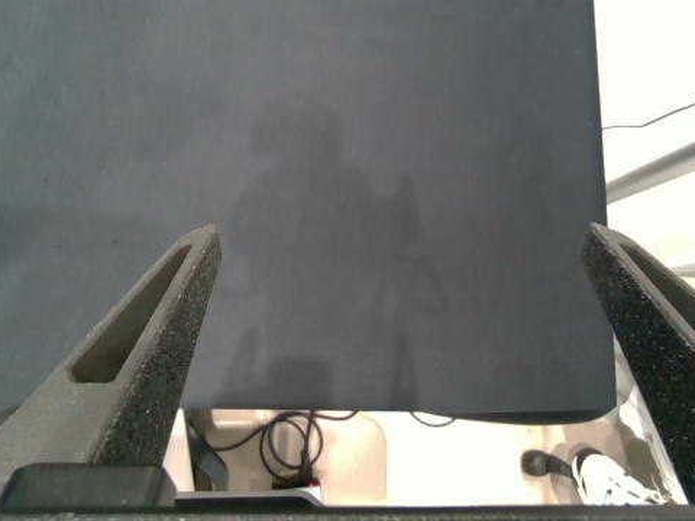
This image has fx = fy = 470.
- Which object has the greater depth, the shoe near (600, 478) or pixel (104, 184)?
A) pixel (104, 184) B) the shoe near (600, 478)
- B) the shoe near (600, 478)
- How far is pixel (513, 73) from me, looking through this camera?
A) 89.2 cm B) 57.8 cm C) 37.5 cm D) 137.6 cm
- C) 37.5 cm
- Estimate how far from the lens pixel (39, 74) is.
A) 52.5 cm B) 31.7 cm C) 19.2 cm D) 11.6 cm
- B) 31.7 cm
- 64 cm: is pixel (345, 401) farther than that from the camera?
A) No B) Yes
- A) No
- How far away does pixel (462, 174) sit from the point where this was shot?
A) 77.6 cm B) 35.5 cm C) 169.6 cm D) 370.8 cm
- B) 35.5 cm
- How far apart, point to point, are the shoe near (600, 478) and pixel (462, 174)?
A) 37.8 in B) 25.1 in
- A) 37.8 in
